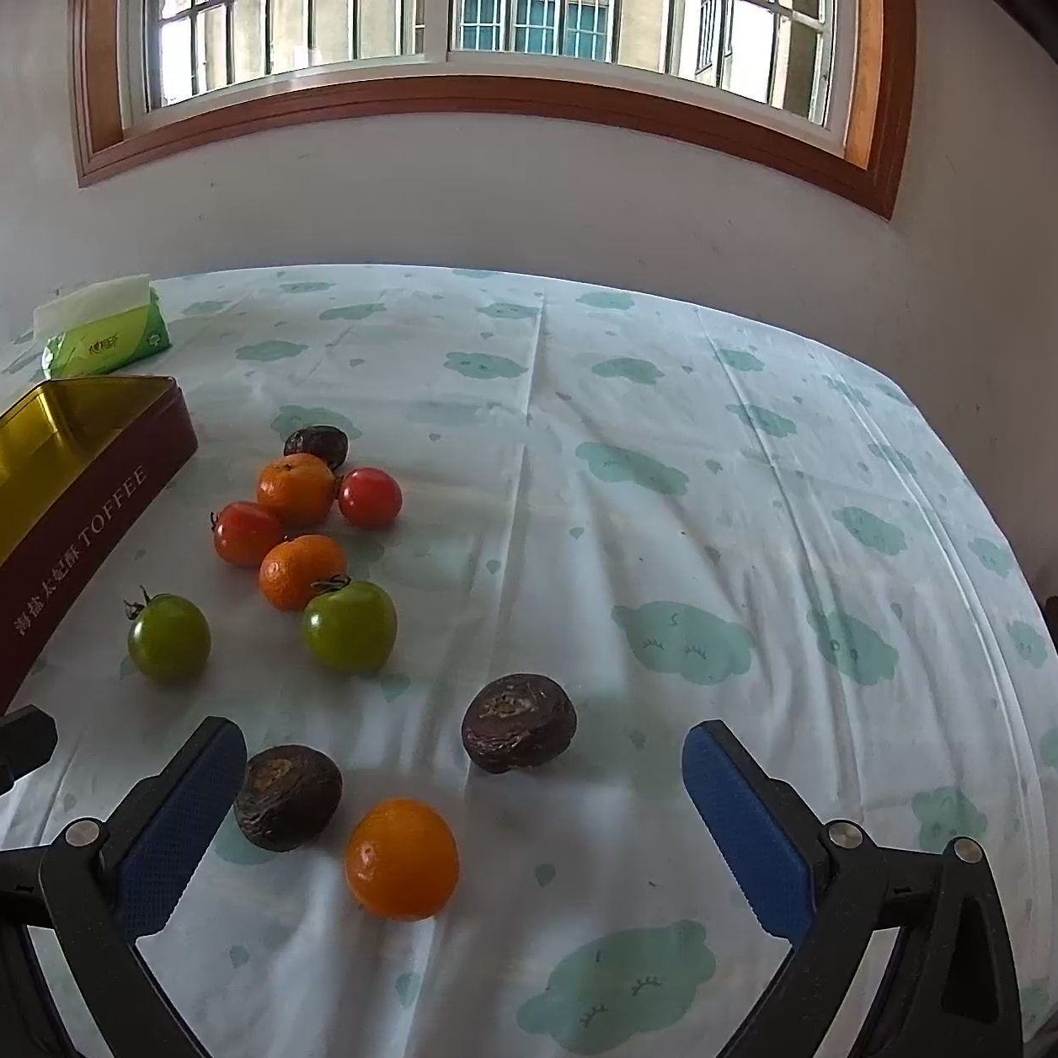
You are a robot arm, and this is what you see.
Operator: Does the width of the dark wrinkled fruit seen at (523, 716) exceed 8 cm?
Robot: No
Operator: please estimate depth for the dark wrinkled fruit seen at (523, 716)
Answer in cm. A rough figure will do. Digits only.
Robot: 17
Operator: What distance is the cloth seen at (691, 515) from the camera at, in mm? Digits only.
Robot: 278
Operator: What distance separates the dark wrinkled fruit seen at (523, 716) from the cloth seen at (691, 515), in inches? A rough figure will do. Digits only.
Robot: 7
